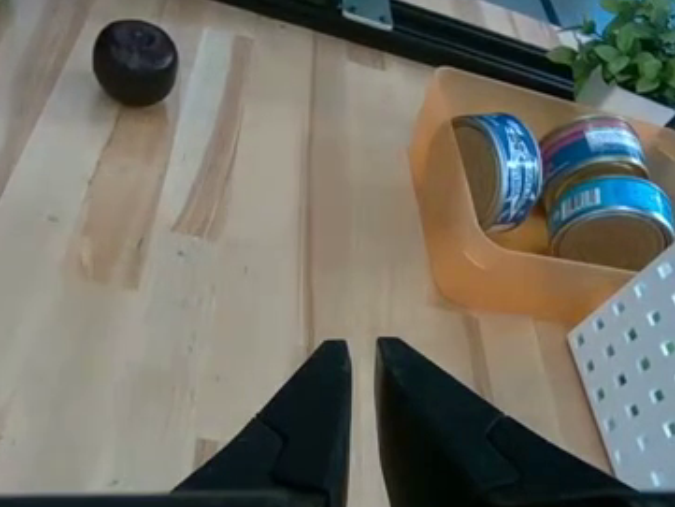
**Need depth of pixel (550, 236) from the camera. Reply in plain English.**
It's about 45.4 centimetres away.

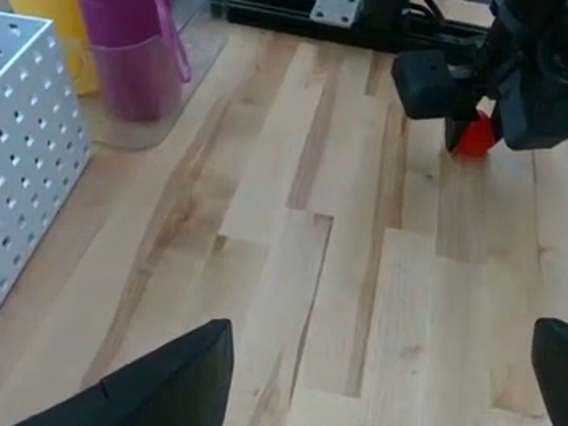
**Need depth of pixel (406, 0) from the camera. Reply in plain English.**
It's about 60.2 centimetres away.

